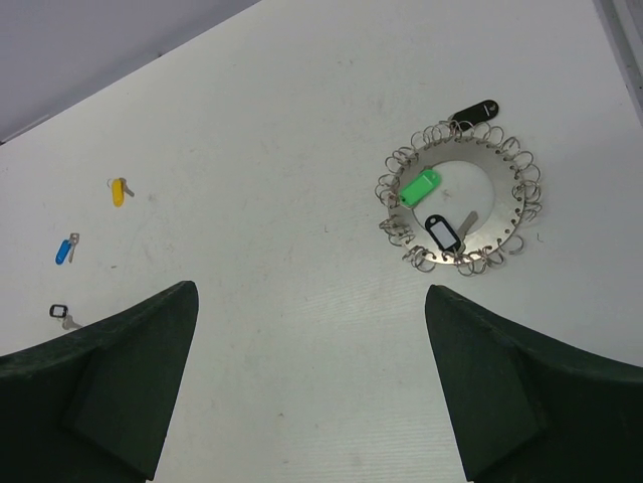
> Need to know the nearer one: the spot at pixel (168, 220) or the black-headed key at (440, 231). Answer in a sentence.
Depth-wise, of the spot at pixel (168, 220) and the black-headed key at (440, 231), the nearer is the black-headed key at (440, 231).
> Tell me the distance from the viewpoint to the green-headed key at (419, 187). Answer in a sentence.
The estimated depth of the green-headed key at (419, 187) from the camera is 435 mm.
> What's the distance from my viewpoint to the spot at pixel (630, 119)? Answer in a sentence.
Measured from the camera, the spot at pixel (630, 119) is 363 mm away.
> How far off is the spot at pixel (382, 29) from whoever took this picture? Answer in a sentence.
Seen from the camera, the spot at pixel (382, 29) lies at a depth of 497 mm.
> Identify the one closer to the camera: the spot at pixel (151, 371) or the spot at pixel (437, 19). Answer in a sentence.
Between the spot at pixel (151, 371) and the spot at pixel (437, 19), the one that comes first in depth is the spot at pixel (151, 371).
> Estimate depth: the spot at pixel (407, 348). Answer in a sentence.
The camera depth at the spot at pixel (407, 348) is 413 mm.
